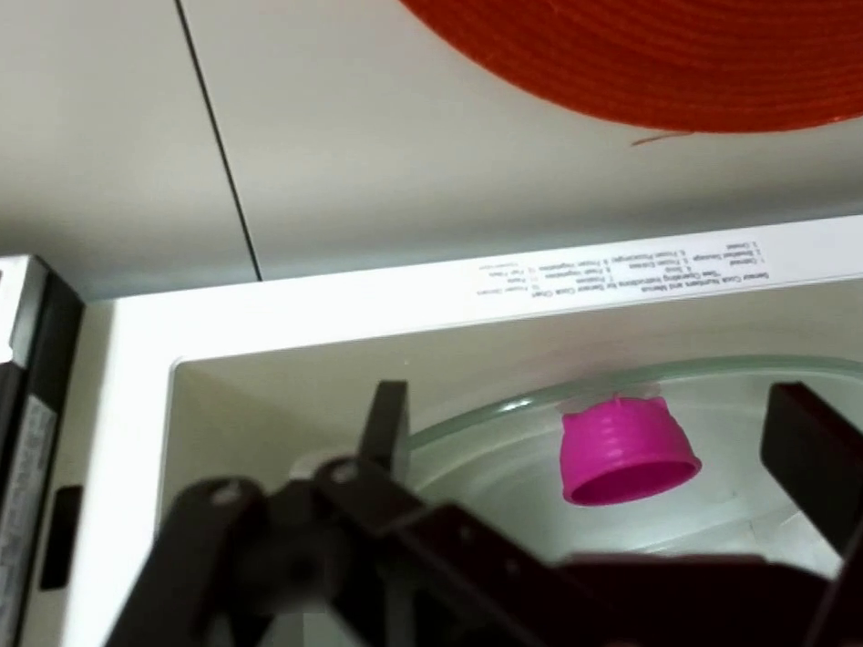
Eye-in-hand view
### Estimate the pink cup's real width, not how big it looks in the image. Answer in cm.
around 5.3 cm

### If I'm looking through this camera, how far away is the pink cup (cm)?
around 26.7 cm

